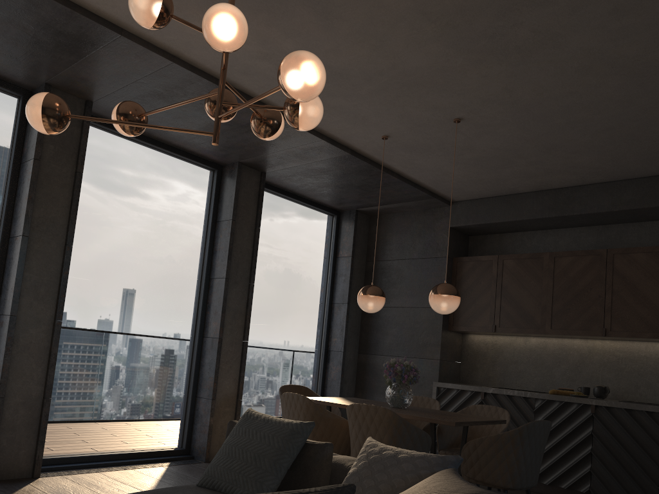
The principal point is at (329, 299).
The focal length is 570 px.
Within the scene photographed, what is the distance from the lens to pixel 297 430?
284cm

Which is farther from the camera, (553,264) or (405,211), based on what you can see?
(405,211)

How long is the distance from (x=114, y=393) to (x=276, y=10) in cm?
351

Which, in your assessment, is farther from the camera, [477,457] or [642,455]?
[642,455]

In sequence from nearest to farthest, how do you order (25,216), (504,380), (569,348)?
1. (25,216)
2. (569,348)
3. (504,380)

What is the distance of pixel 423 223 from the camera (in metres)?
6.88

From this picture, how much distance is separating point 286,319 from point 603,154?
145 inches

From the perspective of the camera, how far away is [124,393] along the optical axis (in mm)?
5170

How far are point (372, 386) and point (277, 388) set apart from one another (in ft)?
4.06

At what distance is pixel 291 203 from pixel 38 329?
10.8ft

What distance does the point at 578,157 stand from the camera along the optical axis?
5.01m

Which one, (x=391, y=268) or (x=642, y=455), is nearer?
(x=642, y=455)

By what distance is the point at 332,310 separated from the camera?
7.22m

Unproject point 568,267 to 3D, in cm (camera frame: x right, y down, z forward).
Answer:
(244, -33, 580)

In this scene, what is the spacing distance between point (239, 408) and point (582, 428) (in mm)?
3312

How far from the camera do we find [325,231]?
7219 mm

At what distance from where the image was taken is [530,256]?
19.9 ft

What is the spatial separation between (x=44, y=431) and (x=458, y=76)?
13.1 feet

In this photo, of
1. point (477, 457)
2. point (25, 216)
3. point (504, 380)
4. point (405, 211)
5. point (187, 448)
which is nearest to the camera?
point (477, 457)

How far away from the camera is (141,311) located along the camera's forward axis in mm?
5298

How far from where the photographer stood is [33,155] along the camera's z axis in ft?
14.1

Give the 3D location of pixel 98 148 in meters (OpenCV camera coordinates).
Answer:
(-2.03, -1.32, 4.99)

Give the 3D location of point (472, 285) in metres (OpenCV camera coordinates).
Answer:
(1.63, -0.16, 6.50)
